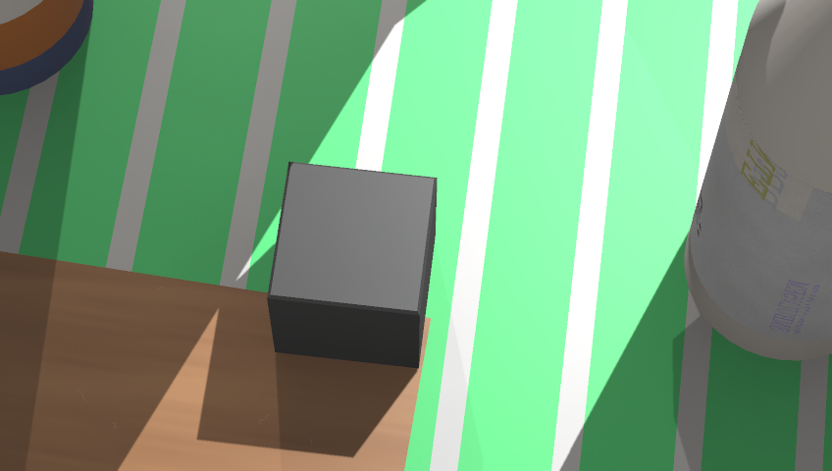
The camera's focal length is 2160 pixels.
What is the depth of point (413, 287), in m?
0.58
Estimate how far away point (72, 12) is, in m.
0.64
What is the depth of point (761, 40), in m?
0.51
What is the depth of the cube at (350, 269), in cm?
63.7
